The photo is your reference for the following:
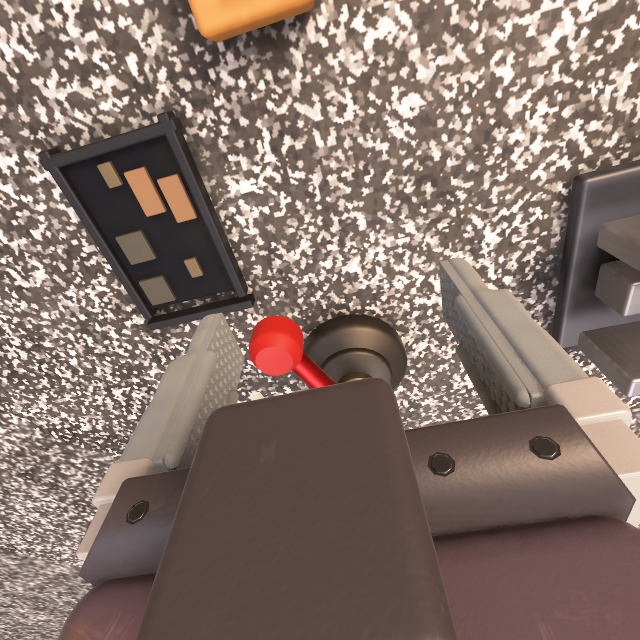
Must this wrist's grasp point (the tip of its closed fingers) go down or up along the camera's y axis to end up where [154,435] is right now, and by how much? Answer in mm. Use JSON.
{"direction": "down", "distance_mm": 36}

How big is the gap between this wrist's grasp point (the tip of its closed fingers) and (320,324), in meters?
0.17

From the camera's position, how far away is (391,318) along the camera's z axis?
0.33 meters

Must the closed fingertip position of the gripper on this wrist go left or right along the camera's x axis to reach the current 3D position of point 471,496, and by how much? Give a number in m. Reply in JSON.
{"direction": "right", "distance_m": 0.019}

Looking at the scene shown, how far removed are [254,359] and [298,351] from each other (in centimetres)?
2.8

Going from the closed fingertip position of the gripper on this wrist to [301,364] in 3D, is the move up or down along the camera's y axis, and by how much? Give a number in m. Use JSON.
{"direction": "down", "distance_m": 0.034}

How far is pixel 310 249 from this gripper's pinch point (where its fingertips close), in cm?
14.4

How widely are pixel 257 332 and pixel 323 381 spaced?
6.3 centimetres

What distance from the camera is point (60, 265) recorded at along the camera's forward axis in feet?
0.97

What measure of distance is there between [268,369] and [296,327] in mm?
33

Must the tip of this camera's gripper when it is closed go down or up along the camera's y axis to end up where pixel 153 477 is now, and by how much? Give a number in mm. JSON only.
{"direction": "down", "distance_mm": 38}

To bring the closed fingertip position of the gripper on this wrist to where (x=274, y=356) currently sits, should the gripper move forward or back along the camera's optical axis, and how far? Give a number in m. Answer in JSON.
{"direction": "forward", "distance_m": 0.065}

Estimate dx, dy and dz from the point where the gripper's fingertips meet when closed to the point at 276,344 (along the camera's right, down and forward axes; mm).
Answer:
(-33, 18, 61)

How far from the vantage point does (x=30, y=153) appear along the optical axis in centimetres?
24.8

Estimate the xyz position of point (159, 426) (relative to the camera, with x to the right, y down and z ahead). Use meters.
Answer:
(-0.048, 0.032, 0.105)

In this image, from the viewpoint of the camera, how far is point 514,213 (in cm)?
27.5

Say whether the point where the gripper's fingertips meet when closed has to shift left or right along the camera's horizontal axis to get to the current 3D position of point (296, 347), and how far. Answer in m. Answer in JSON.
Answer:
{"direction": "left", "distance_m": 0.021}

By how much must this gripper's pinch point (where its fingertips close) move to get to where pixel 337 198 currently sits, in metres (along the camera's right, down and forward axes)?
(0.007, -0.089, 0.109)

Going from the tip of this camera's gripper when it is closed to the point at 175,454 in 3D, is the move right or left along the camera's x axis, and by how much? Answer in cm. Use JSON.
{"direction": "left", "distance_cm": 4.6}

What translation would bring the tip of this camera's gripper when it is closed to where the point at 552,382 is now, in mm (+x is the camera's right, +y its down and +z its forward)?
(48, 17, -76)
